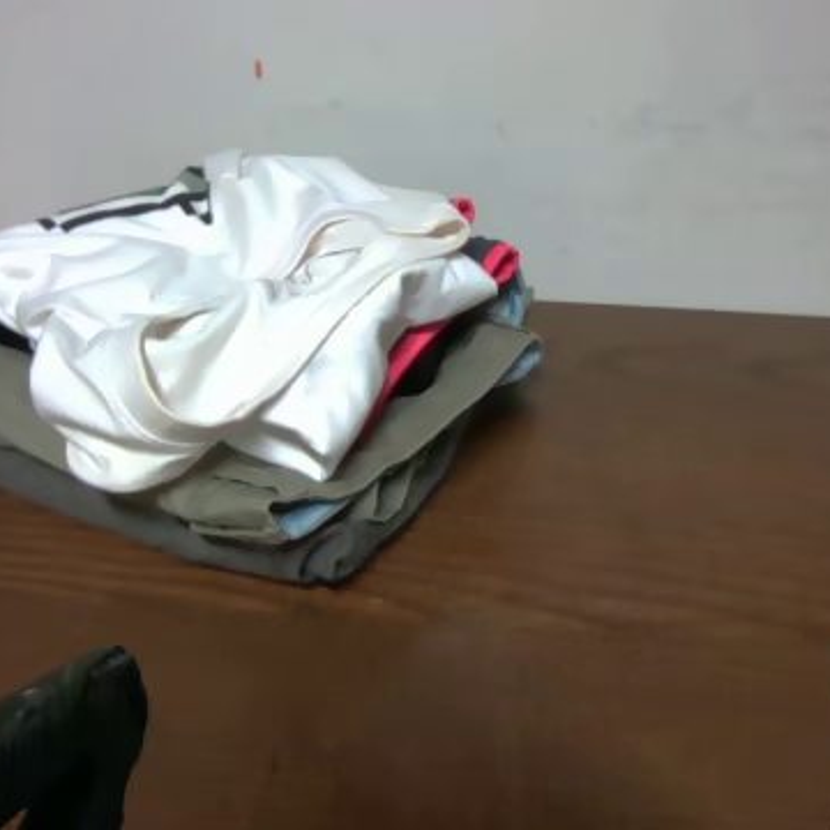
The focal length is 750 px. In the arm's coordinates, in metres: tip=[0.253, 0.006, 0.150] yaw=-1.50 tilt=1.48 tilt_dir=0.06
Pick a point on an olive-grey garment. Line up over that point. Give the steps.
Olive-grey garment: pixel (317, 561)
Spot straight below the gripper: below the image
Offset right in the image ≈ -0.066 m
Offset up in the image ≈ 0.170 m
Image right, in the arm's axes = (cos(yaw), sin(yaw)) = (cos(-1.50), sin(-1.50)) = (0.071, -0.997)
Image up, in the arm's axes = (-sin(yaw), cos(yaw)) = (0.997, 0.071)
Move = offset right · image right + offset up · image up = -0.066 · (0.071, -0.997) + 0.170 · (0.997, 0.071) = (0.165, 0.078) m
New position = tip + move = (0.253, 0.006) + (0.165, 0.078) = (0.418, 0.084) m
Distance to move = √(0.165² + 0.078²) = 0.183 m
Already lined up (within 0.02 m)? 0.183 ≥ 0.02, so no
